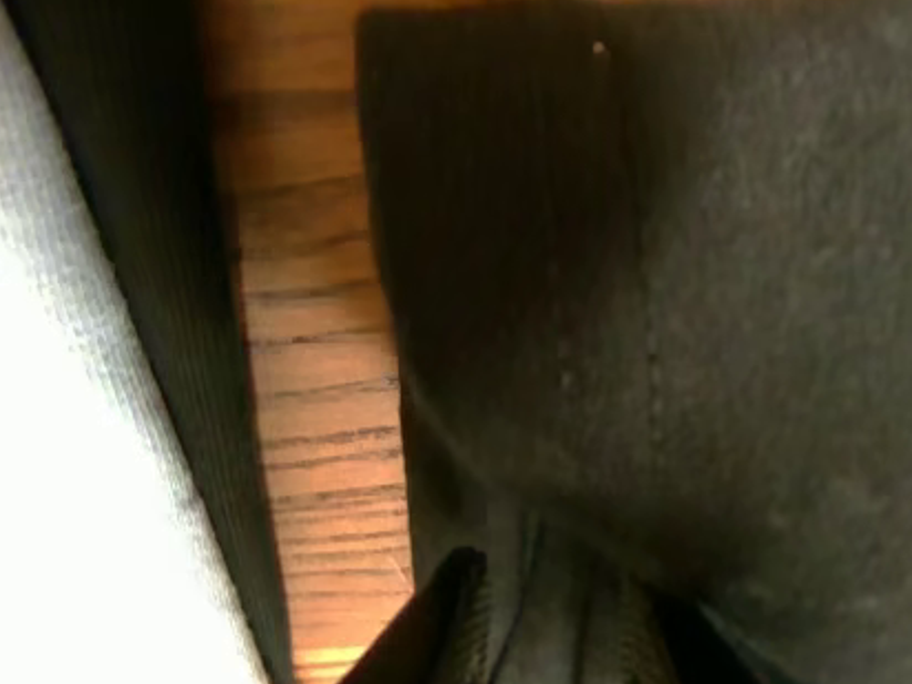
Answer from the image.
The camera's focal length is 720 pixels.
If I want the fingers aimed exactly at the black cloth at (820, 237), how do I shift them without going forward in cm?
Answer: right by 3.0, then up by 4.6
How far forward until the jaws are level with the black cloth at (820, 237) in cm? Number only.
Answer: 0.6
